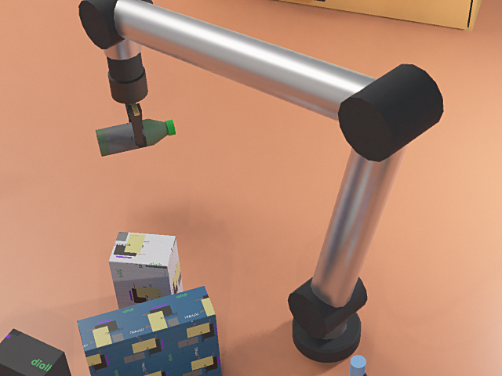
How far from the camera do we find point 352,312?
1427mm

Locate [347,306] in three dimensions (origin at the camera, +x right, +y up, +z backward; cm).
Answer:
(15.2, -18.8, -140.8)

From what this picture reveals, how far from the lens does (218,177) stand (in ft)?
5.920

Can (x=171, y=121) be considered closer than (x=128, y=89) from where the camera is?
No

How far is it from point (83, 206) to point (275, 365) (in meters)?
0.536

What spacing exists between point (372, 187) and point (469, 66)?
3.270ft

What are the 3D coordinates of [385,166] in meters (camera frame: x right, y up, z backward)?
(0.169, 0.027, -1.119)

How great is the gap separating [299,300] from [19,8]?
1.288 m

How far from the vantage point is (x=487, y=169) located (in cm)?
179.3

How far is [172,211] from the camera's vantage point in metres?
1.737

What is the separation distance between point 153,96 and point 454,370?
93.1 cm

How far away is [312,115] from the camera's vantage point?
76.32 inches

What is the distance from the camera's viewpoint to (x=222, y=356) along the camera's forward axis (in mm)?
1484

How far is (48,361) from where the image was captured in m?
1.391

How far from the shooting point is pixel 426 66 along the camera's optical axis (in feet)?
6.736

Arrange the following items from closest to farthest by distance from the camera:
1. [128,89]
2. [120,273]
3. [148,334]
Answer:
[148,334]
[120,273]
[128,89]

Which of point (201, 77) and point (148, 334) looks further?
point (201, 77)
